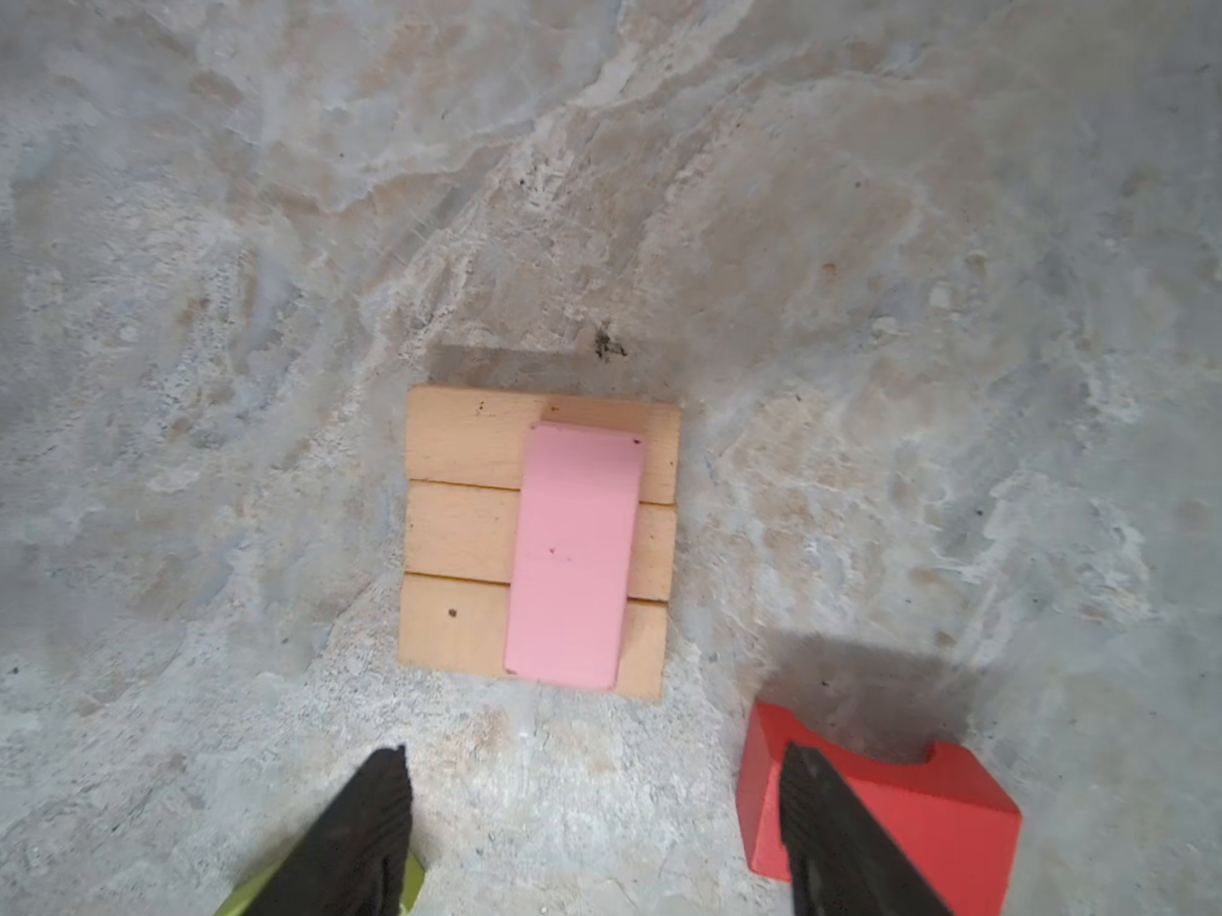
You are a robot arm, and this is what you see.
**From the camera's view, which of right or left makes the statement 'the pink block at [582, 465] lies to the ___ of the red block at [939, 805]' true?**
left

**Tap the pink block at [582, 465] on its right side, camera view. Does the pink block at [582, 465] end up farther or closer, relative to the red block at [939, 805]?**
farther

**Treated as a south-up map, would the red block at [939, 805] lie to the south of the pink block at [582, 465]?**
no

